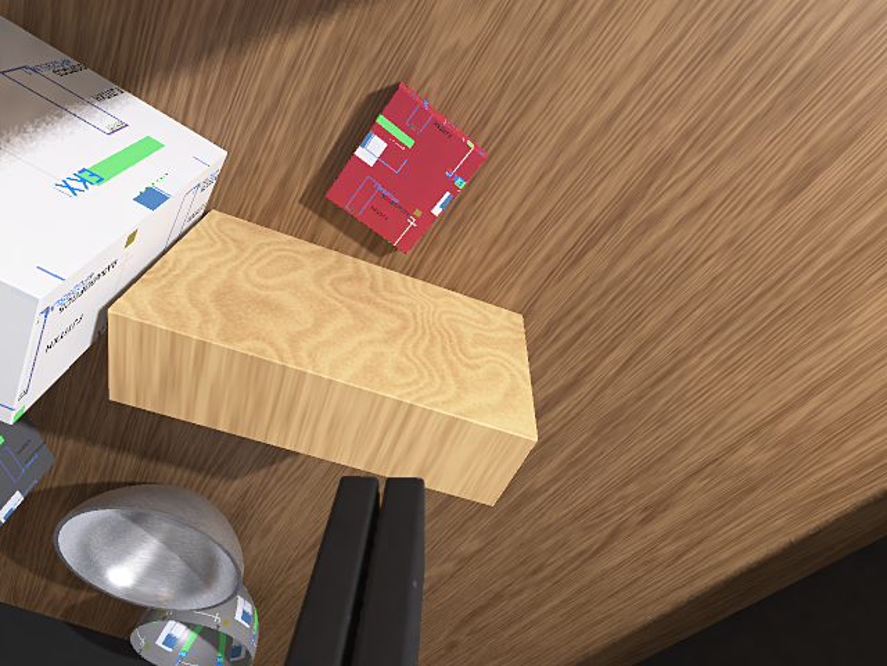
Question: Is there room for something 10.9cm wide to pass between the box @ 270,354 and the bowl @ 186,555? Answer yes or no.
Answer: yes

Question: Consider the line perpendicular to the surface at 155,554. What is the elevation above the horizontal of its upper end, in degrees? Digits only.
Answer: 45

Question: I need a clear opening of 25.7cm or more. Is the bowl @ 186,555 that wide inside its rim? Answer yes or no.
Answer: no

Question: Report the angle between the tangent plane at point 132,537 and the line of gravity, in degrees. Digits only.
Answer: 47

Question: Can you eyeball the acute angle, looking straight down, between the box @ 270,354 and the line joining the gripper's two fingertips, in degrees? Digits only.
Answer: 20

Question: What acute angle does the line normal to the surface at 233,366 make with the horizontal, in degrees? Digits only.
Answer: 90

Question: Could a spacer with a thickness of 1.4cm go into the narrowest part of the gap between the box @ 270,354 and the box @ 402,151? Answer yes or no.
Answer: yes

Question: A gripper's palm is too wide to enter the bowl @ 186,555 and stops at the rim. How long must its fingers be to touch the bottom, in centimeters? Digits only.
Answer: 6.3

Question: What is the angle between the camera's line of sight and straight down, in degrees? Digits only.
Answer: 35

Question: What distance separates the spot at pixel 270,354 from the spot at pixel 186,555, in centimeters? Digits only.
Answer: 42.7

